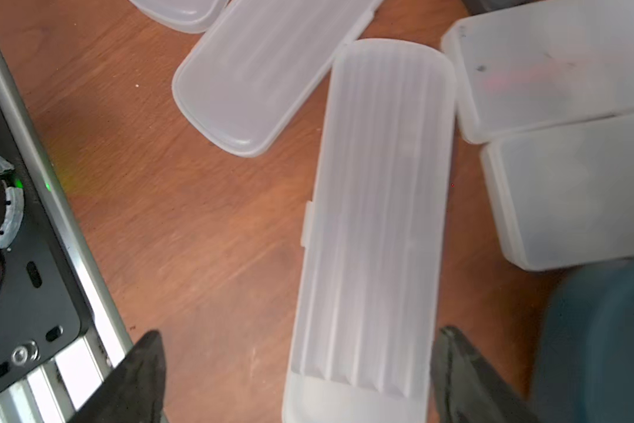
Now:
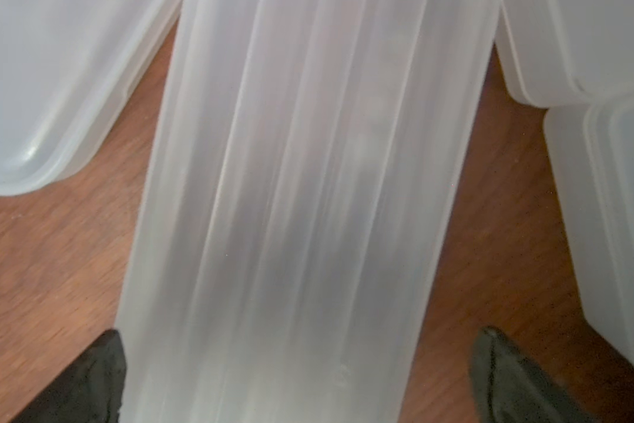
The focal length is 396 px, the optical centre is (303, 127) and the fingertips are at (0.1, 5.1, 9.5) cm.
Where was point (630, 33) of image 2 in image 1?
[505, 113]
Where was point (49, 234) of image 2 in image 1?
[244, 181]
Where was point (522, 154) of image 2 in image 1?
[470, 168]
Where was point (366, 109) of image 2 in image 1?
[406, 128]
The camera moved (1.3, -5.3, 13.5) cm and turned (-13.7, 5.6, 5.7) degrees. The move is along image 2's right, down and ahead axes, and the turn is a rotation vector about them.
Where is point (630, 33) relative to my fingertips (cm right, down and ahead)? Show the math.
Same point in image 1: (505, 113)
Lens distortion: small
With the camera's turn undone = (505, 113) rotated by (13.7, -5.6, -5.7) degrees = (459, 0)
Parallax in x = 459 - 630 = -171 px
Pixels from centre = 459 - 303 = 156 px
Depth = (focal length × move right - pixels from centre × move ahead) / parallax = (396 × 1.3 - 156 × 13.5) / (-171) = (514.8 - 2106) / (-171) = -1591.2 / (-171) = 9.3 cm
Right of the camera = (x - centre x) × depth / focal length = (630 - 303) × 9.3 / 396 = 7.7 cm
Down from the camera = (y - centre y) × depth / focal length = (33 - 127) × 9.3 / 396 = -2.2 cm
Offset = (right, down, depth) - fingertips = (7.7, -2.2, 9.3) - (0.1, 5.1, 9.5) = (7.6, -7.3, -0.2) cm
Between the fingers? no
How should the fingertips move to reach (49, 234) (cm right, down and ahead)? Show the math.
Same point in image 1: (244, 181)
Lens distortion: small
With the camera's turn undone = (244, 181) rotated by (13.7, -5.6, -5.7) degrees = (205, 94)
Parallax in x = 205 - 49 = 156 px
Pixels from centre = 205 - 303 = -98 px
Depth = (focal length × move right - pixels from centre × move ahead) / parallax = (396 × 1.3 - (-98) × 13.5) / 156 = (514.8 - (-1323)) / 156 = 1837.8 / 156 = 11.8 cm
Right of the camera ≈ -7.6 cm
Down from the camera ≈ 3.0 cm
Offset = (right, down, depth) - fingertips = (-7.6, 3.0, 11.8) - (0.1, 5.1, 9.5) = (-7.7, -2.1, 2.3) cm
Between the fingers? no
